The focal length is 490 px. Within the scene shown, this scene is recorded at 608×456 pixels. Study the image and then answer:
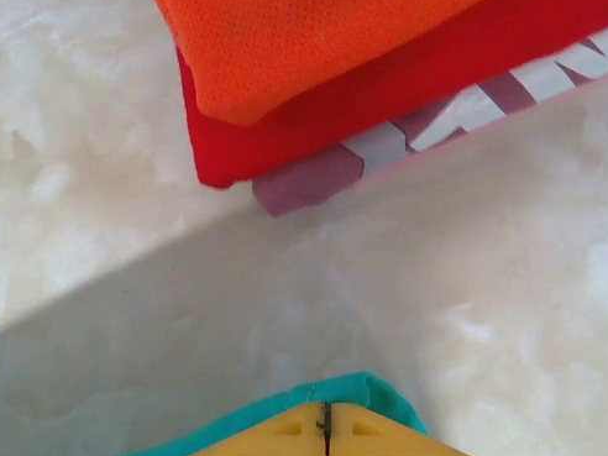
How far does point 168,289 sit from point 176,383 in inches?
1.30

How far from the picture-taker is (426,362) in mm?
159

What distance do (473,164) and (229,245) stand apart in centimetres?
8.9

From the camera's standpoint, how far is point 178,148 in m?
0.182

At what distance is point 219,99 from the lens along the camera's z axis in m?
0.112

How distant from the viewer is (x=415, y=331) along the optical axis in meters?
0.160

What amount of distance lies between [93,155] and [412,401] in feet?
0.478

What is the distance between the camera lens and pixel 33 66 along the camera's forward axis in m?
0.195

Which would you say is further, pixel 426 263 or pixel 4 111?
pixel 4 111

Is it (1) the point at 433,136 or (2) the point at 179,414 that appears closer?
(1) the point at 433,136

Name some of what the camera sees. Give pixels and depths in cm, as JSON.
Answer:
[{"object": "teal hem", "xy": [357, 387], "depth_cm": 15.6}]

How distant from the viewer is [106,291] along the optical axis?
0.587 feet

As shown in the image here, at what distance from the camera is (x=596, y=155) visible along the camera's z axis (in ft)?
0.520

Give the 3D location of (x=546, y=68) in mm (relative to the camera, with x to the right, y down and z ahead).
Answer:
(63, -41, 123)

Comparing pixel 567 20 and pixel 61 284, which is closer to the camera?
pixel 567 20

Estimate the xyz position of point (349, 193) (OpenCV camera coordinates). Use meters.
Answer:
(0.016, -0.012, 0.170)

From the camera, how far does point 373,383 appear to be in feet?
0.519

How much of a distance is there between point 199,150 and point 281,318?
6.4 cm
